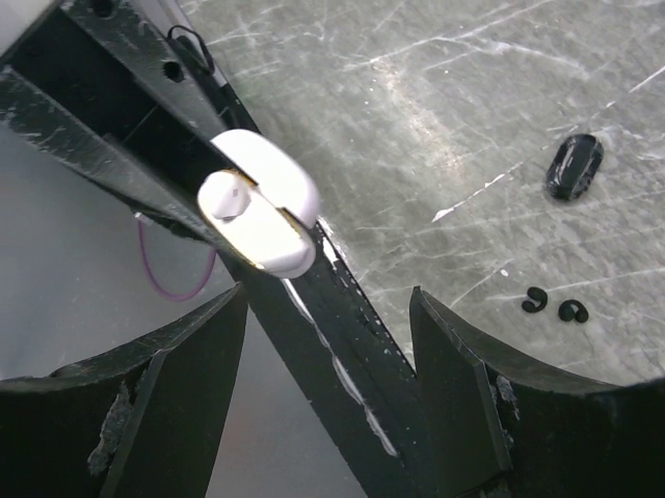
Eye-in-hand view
depth of the glossy black bud at (574, 166): 38 cm
the point at (425, 102) distance from the case at (260, 213): 34 cm
3D distance between the glossy black bud at (574, 166) and the point at (214, 197): 36 cm
the case at (260, 213) range from camera: 15 cm
viewer distance to the point at (22, 212): 54 cm
the point at (247, 253)/the point at (425, 102) closer to camera: the point at (247, 253)
depth at the point at (580, 286): 40 cm
